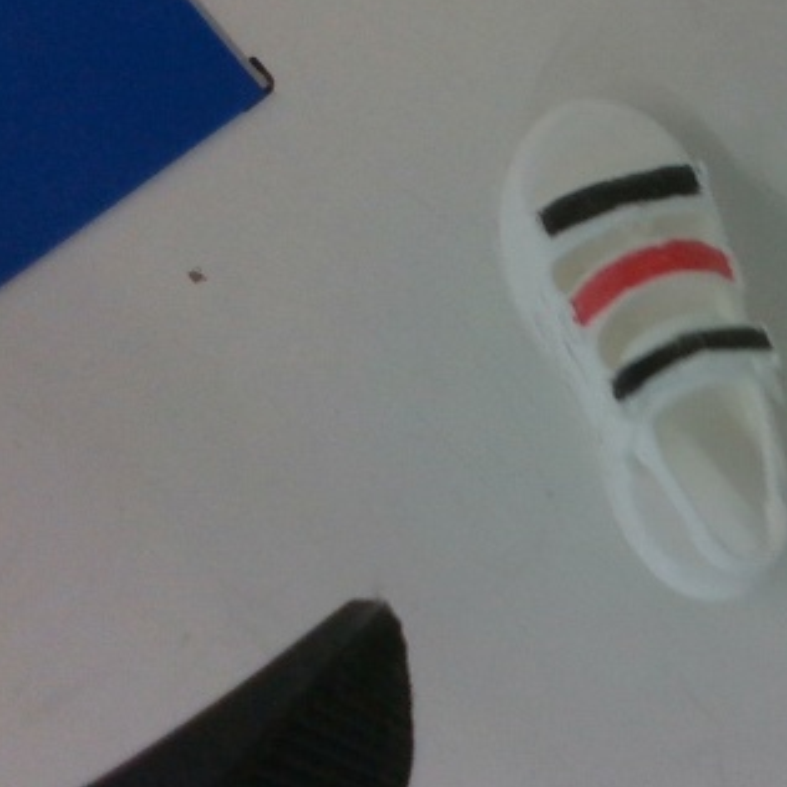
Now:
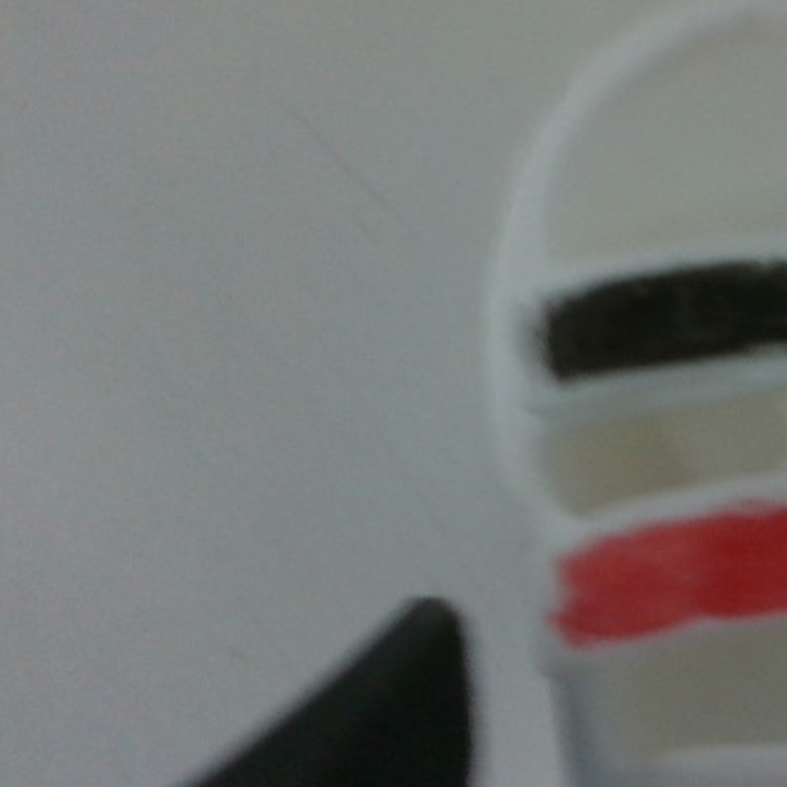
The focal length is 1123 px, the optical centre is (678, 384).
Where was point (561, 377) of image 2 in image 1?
[552, 235]
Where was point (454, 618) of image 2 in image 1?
on the gripper
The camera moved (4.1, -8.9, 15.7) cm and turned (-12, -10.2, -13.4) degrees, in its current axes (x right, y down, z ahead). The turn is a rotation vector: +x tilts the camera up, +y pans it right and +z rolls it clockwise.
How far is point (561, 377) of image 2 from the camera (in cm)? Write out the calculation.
Match in image 1: (552, 235)
Lens distortion: small
With the camera's turn undone = (552, 235) rotated by (12, 10.2, 13.4) degrees = (819, -16)
Shift in y = -16 - 377 = -393 px
Pixels from centre = -16 - 384 = -400 px
Depth = (focal length × move down - pixels from centre × move ahead) / shift = (1123 × (-8.9) - (-400) × 15.7) / (-393) = (-9994.7 - (-6280)) / (-393) = -3714.7 / (-393) = 9.5 cm
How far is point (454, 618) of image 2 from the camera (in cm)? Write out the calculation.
Match in image 1: it moves with the camera, so can't triangulate
Depth by eye ≈ 11.0 cm
